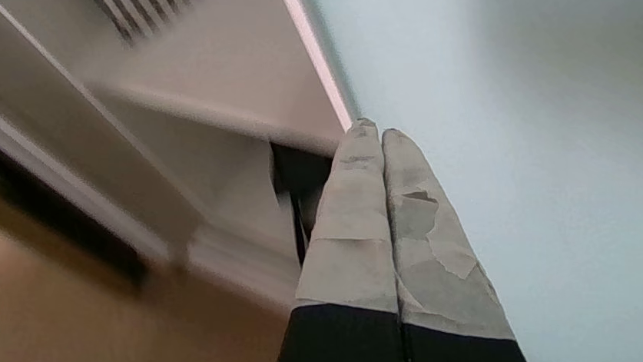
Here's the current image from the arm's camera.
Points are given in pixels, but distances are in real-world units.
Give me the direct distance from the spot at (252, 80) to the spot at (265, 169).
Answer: 53.5 centimeters or so.
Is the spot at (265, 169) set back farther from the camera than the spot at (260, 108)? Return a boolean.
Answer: True
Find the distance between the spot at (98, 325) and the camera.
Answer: 114.5 centimeters, roughly.
